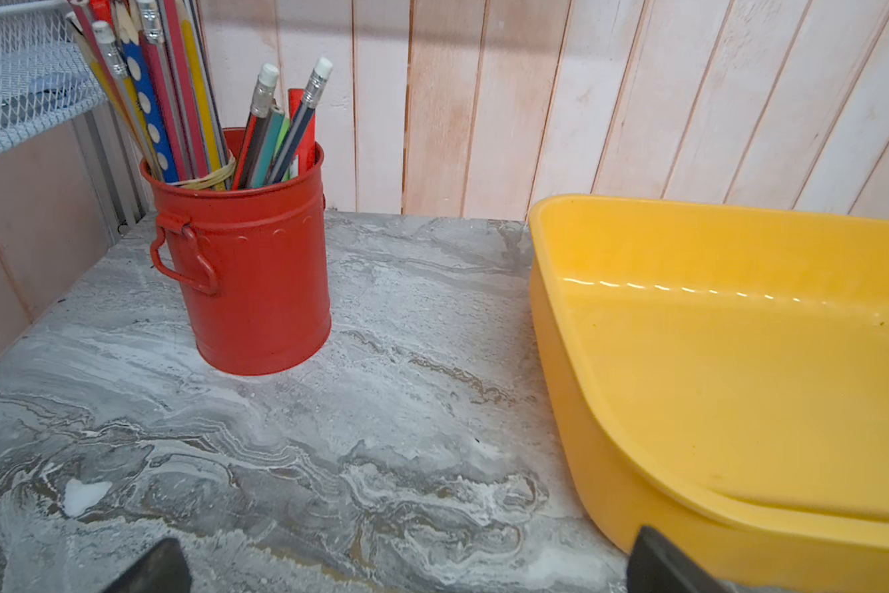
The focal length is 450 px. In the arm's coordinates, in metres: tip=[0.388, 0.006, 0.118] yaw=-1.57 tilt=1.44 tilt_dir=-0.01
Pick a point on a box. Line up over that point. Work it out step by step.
Box: pixel (784, 385)
Going straight down, the gripper lands: below the picture
Offset right in the picture: about 0.246 m
Offset up in the picture: about 0.156 m
Picture right, in the arm's axes = (cos(yaw), sin(yaw)) = (cos(-1.57), sin(-1.57)) = (0.001, -1.000)
Picture up, in the arm's axes = (-sin(yaw), cos(yaw)) = (1.000, 0.001)
Move = offset right * picture right + offset up * picture up = 0.246 * (0.001, -1.000) + 0.156 * (1.000, 0.001) = (0.156, -0.246) m
Goal = tip + move = (0.388, 0.006) + (0.156, -0.246) = (0.544, -0.240) m
Length of the move = sqrt(0.156^2 + (-0.246)^2) = 0.291 m
Lined up before the move (within 0.02 m)? 0.291 >= 0.02, so no
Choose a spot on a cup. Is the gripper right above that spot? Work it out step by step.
Cup: pixel (258, 274)
Going straight down, the gripper lands: below the picture
Offset right in the picture: about -0.078 m
Offset up in the picture: about 0.153 m
Picture right, in the arm's axes = (cos(yaw), sin(yaw)) = (cos(-1.57), sin(-1.57)) = (0.001, -1.000)
Picture up, in the arm's axes = (-sin(yaw), cos(yaw)) = (1.000, 0.001)
Move = offset right * picture right + offset up * picture up = -0.078 * (0.001, -1.000) + 0.153 * (1.000, 0.001) = (0.153, 0.078) m
Goal = tip + move = (0.388, 0.006) + (0.153, 0.078) = (0.541, 0.084) m
Length of the move = sqrt(0.153^2 + 0.078^2) = 0.172 m
Lined up (within 0.02 m)? 0.172 >= 0.02, so no
